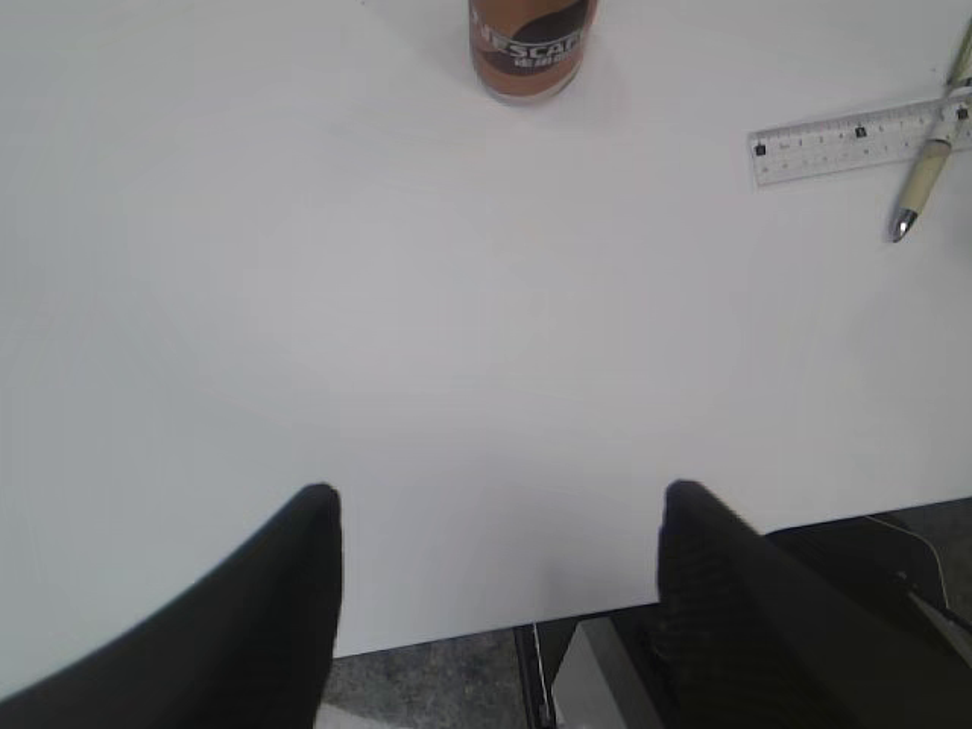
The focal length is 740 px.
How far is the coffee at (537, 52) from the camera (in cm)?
35.0
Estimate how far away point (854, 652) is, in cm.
7.3
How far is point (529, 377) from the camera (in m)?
0.381
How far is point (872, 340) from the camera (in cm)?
38.2
